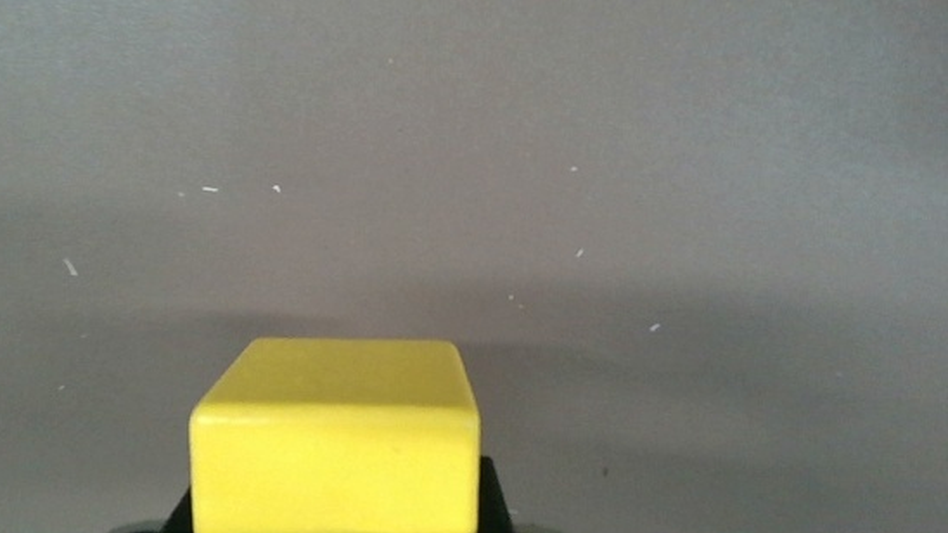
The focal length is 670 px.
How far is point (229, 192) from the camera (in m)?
0.214
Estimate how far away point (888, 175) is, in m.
0.207
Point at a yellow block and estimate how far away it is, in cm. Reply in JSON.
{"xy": [334, 447], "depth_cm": 11.5}
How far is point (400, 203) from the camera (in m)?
0.213
